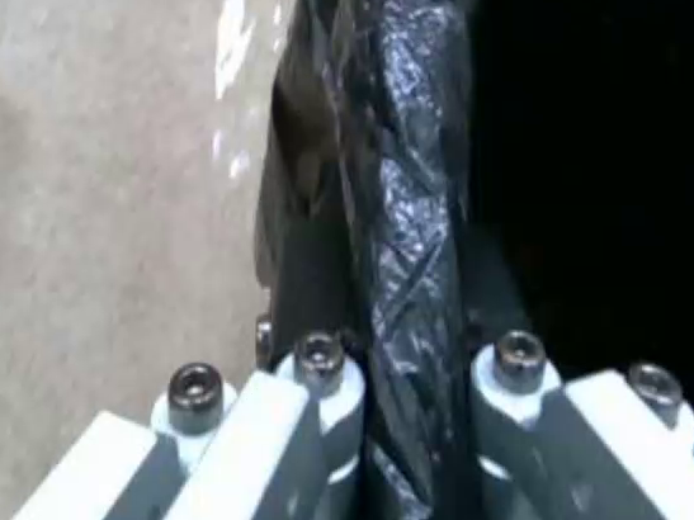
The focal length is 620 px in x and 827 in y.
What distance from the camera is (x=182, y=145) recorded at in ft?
1.313

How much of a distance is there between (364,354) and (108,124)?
34.0 centimetres

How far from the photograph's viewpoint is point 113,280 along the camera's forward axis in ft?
1.194

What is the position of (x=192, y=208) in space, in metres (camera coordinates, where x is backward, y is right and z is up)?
(-0.390, -0.098, 0.025)

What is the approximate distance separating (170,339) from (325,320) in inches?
11.14

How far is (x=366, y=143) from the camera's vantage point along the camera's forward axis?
0.347ft

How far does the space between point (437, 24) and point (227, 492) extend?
0.237ft

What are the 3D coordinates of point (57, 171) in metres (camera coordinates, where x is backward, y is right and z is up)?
(-0.370, -0.176, 0.041)

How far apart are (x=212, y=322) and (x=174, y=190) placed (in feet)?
0.227

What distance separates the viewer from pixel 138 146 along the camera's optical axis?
392 millimetres

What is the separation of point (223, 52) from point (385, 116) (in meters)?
0.347

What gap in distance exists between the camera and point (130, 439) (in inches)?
3.15

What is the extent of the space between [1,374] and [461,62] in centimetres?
31.0

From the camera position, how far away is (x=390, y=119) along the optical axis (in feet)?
0.345

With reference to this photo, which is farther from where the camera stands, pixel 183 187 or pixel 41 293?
pixel 183 187

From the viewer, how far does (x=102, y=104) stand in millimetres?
392

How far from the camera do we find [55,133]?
0.377 metres

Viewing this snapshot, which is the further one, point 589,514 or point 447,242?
point 447,242

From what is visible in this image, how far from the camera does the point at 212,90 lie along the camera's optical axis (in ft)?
1.369

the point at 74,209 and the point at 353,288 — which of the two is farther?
the point at 74,209

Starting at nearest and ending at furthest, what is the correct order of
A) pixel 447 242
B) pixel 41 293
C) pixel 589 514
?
pixel 589 514 → pixel 447 242 → pixel 41 293

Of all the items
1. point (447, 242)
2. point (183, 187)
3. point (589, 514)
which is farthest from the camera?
point (183, 187)

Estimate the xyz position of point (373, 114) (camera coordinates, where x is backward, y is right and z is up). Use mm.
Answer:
(-106, 5, 19)
